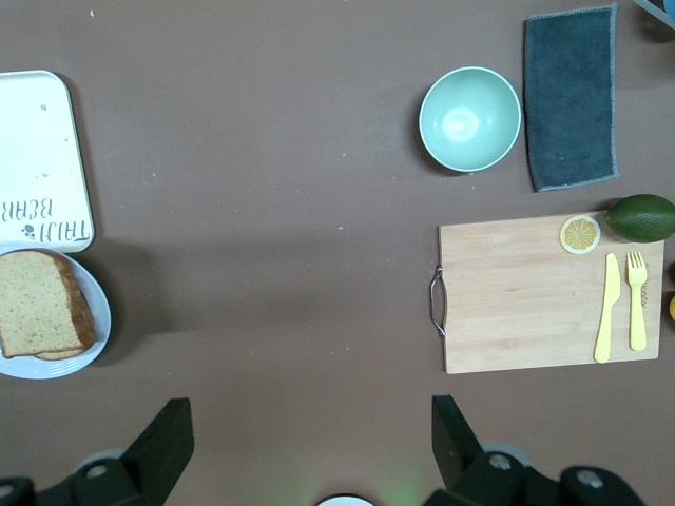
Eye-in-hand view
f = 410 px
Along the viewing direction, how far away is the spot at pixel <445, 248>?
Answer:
approx. 61.1 cm
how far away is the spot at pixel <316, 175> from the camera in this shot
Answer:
approx. 60.0 cm
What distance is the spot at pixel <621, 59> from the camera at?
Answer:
approx. 56.4 cm
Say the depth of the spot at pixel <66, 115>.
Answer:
approx. 59.0 cm
